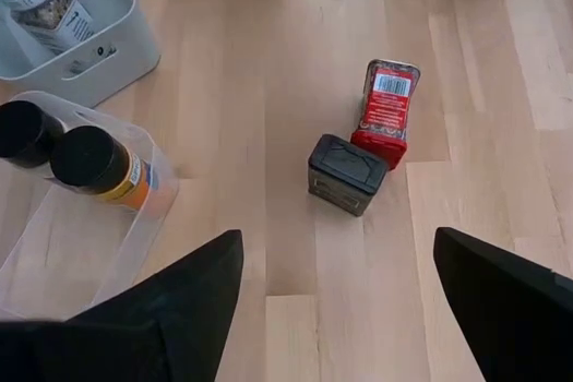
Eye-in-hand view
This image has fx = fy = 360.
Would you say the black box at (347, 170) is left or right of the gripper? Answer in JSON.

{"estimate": "right"}

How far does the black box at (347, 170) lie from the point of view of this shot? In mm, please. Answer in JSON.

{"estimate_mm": 272}

